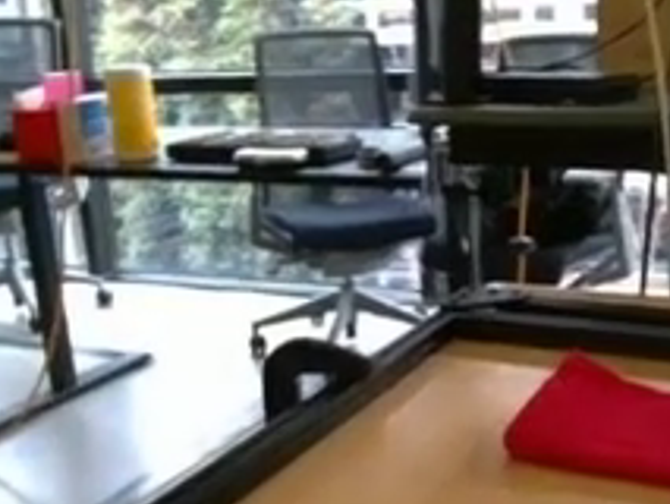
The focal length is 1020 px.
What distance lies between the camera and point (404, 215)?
288.8 cm

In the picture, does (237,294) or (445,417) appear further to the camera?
(237,294)

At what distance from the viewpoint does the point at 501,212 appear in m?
2.445

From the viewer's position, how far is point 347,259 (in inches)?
126.20

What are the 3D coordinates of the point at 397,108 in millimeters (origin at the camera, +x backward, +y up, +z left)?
(-3604, 486, -223)

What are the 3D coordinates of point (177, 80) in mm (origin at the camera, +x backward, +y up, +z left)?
(-3904, 620, 572)

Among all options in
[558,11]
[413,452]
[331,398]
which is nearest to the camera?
[413,452]

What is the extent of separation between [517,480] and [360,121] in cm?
299.5

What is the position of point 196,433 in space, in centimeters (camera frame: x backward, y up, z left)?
(-281.9, -50.4, 38.1)

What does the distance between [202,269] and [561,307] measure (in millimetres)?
3278

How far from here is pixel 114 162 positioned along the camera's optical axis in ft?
8.111

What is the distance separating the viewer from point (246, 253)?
3956mm

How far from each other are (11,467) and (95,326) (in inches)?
46.90

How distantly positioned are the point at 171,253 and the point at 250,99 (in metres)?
0.730

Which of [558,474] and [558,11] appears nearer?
[558,474]

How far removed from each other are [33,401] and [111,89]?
3.609 feet

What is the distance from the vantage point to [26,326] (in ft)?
12.721

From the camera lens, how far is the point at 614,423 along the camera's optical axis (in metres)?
0.610

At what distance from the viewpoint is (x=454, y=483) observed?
1.912ft

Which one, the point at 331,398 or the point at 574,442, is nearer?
the point at 574,442

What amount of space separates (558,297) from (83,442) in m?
2.191

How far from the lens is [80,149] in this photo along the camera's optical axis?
2523 millimetres

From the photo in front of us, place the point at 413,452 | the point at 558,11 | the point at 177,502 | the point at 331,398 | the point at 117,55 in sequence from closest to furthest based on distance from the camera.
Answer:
the point at 177,502
the point at 413,452
the point at 331,398
the point at 558,11
the point at 117,55
